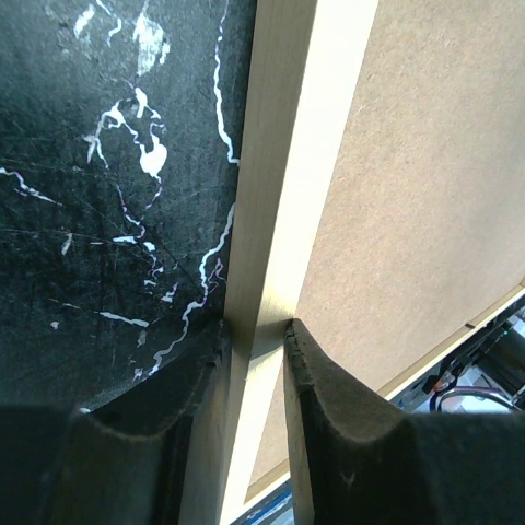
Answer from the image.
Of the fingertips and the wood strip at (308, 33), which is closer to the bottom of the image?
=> The fingertips are closer to the bottom edge than the wood strip at (308, 33).
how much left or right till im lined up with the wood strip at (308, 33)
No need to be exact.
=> Right: 1 centimeter.
